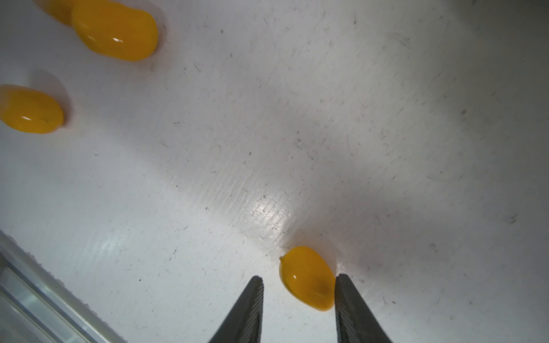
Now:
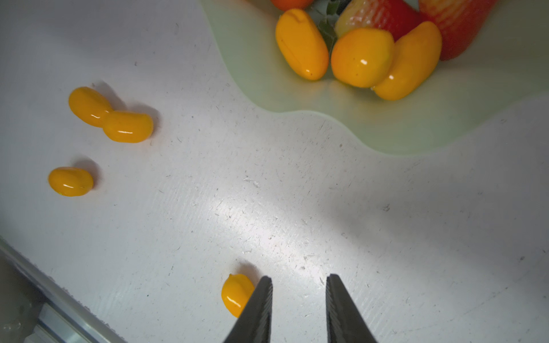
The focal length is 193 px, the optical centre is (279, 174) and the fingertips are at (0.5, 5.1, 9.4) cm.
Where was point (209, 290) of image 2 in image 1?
[223, 286]
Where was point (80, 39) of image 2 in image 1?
out of view
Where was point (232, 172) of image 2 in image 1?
[277, 130]
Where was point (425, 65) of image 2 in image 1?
out of view
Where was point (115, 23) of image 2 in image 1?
out of view
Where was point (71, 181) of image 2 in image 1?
[29, 111]
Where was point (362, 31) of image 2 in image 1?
out of view
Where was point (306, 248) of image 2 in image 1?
[372, 256]
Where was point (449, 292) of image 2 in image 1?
out of view
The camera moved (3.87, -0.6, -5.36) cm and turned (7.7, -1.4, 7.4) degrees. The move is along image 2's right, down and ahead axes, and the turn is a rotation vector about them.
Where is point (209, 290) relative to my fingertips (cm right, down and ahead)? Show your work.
Same point in image 1: (223, 286)
Lens distortion: small
Without the rotation = (223, 286) rotated by (-7.7, 1.4, -7.4) degrees = (241, 330)
Shift in y = 330 - 290 = 40 px
Pixels from centre = 330 - 174 = 156 px
Depth = (focal length × move down - pixels from centre × move ahead) / shift = (193 × (-0.6) - 156 × (-5.36)) / 40 = (-115.8 - (-836.16)) / 40 = 720.36 / 40 = 18.0 cm
Right of the camera ≈ -6.6 cm
Down from the camera ≈ 10.1 cm
From the fingertips = (right, down, depth) - fingertips = (-6.6, 10.1, 18.0) - (0.5, 5.1, 9.4) = (-7.1, 5.0, 8.6) cm
Is that point where the fingertips would close? no
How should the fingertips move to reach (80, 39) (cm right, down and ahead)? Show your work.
Same point in image 1: out of view, so can't triangulate
Depth by eye ≈ 18.0 cm
Right of the camera ≈ -18.6 cm
Down from the camera ≈ -11.8 cm
From the fingertips = (right, down, depth) - fingertips = (-18.6, -11.8, 18.0) - (0.5, 5.1, 9.4) = (-19.1, -16.9, 8.6) cm
Is that point where the fingertips would close? no
